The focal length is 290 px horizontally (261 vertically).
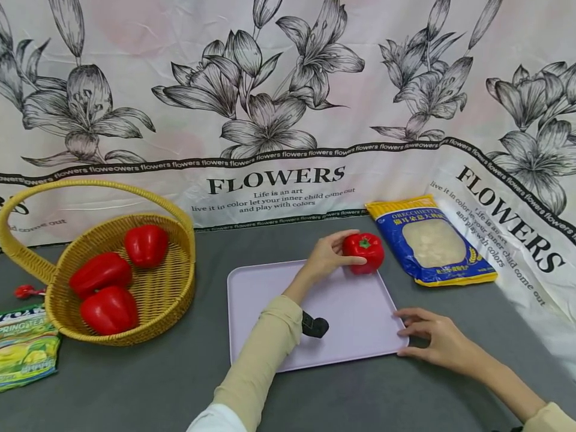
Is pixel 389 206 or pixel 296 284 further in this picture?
pixel 389 206

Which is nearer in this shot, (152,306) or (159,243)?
(152,306)

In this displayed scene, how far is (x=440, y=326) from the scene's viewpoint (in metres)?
0.444

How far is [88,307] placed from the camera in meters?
0.460

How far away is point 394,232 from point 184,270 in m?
0.459

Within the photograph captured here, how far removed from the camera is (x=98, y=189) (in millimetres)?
558

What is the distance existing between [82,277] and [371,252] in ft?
1.669

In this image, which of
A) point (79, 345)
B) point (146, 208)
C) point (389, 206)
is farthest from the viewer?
point (389, 206)

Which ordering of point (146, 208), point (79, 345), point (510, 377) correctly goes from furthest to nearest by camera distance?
point (146, 208)
point (79, 345)
point (510, 377)

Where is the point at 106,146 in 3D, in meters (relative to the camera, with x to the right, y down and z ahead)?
(-0.310, -0.131, 0.500)

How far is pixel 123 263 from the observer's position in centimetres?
51.7

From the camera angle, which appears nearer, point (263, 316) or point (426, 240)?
point (263, 316)

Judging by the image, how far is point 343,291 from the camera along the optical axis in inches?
22.63

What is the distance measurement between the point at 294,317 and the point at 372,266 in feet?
0.738

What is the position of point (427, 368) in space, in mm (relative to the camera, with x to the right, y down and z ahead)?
(227, 274, 472)

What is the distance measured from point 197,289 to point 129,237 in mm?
170

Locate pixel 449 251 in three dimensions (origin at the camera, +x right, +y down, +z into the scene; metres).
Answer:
(0.347, 0.085, 0.625)

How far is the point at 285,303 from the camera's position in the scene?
41.5 cm

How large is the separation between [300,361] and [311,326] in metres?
0.099

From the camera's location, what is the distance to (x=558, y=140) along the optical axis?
495 mm

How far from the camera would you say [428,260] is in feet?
2.019

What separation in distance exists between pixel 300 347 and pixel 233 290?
16.6cm

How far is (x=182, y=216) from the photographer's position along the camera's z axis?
431 millimetres
